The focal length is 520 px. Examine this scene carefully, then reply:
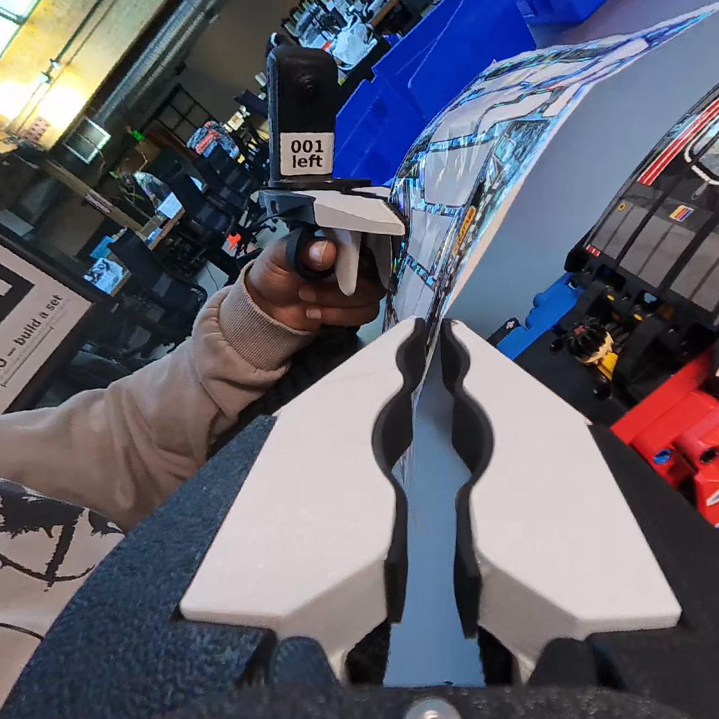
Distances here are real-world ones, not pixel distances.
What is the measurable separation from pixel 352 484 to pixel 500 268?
285mm

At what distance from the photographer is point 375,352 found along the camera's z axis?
116 millimetres

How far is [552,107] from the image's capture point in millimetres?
135

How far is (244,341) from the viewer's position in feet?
1.453

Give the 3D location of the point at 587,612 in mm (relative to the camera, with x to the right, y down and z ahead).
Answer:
(28, 31, 60)

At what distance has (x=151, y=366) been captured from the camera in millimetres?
518

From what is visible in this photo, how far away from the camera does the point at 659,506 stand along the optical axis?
0.071 metres

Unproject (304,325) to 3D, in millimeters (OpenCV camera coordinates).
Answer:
(-38, -26, 411)

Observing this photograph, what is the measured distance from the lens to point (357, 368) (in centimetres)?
11.1

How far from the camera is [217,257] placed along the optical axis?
4986 millimetres

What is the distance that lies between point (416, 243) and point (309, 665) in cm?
17.7

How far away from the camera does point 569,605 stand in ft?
0.199

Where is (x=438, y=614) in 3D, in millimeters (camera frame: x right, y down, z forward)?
(33, 103, 205)

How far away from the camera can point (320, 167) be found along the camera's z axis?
1.299ft
